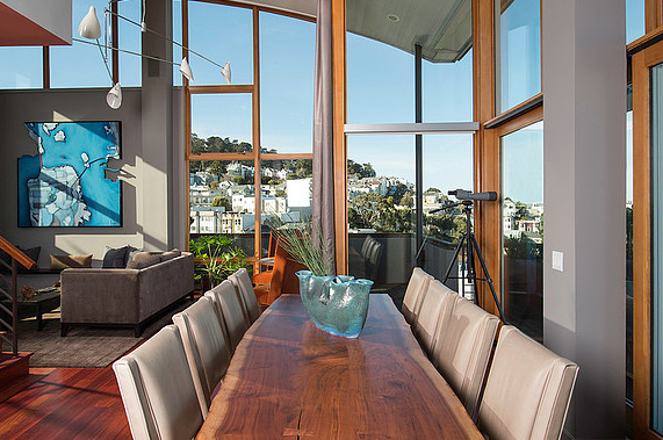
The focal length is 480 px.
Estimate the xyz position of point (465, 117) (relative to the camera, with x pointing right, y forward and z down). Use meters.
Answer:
(1.16, 4.17, -0.89)

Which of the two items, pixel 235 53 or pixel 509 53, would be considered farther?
pixel 235 53

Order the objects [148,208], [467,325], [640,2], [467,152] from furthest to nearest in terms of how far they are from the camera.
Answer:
[148,208] > [467,152] > [640,2] > [467,325]

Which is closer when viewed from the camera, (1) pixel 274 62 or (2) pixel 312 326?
(2) pixel 312 326

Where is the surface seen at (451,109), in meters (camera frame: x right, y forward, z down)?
(1.05, 4.20, -0.97)

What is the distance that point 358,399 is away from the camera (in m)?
1.57

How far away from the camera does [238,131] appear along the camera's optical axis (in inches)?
294

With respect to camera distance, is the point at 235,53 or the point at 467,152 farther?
the point at 235,53

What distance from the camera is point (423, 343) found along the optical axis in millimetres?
2637

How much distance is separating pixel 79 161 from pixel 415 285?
6.47 metres

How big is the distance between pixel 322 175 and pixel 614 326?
2.52 metres

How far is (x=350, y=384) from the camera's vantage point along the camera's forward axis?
5.55 feet

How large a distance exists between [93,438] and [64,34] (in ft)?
7.42

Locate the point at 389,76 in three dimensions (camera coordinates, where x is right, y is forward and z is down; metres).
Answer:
(0.53, 4.35, -1.32)

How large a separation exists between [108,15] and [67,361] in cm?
306

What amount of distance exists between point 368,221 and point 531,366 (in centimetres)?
295

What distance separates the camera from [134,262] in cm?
540

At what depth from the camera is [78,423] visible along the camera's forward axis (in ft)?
9.51

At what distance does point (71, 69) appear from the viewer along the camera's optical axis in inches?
298

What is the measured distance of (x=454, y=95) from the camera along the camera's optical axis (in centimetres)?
421

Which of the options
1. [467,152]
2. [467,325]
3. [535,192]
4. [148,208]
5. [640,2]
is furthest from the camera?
[148,208]

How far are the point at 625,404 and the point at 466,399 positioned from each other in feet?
3.85

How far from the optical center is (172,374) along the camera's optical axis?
5.09ft
